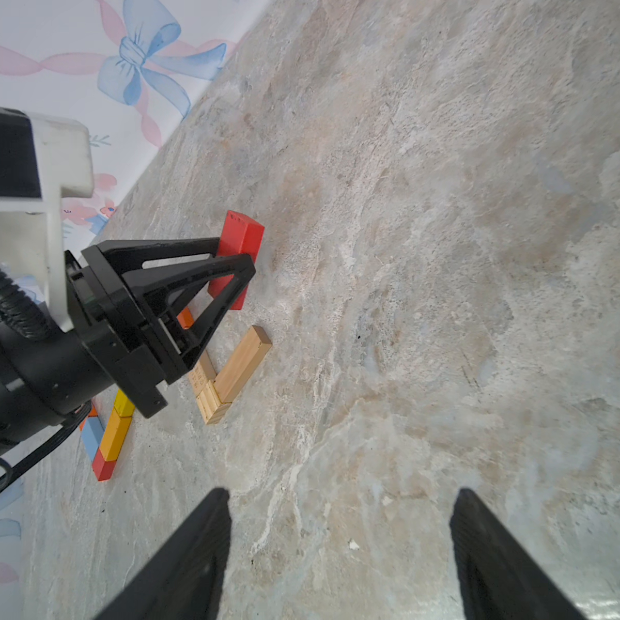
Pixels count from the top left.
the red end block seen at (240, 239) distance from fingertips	0.187 meters
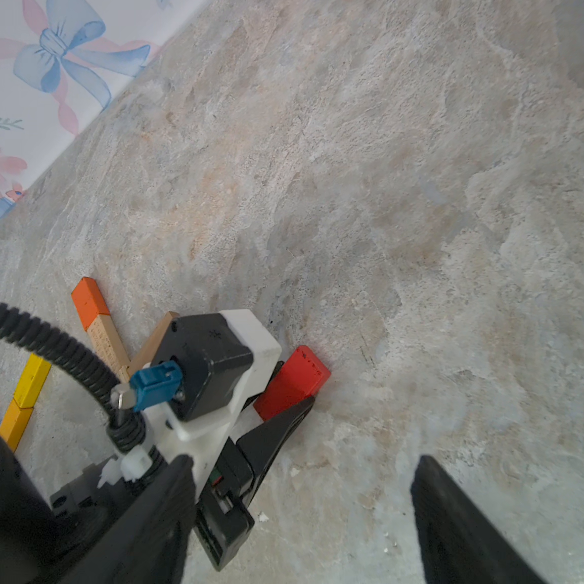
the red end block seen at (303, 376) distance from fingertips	0.163 meters
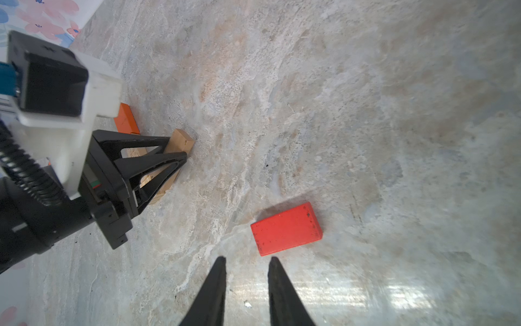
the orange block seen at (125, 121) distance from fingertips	0.299 meters
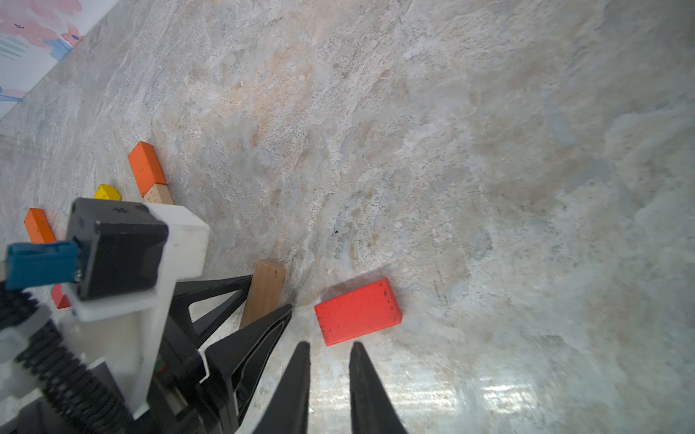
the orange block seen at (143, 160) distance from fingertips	0.319 meters
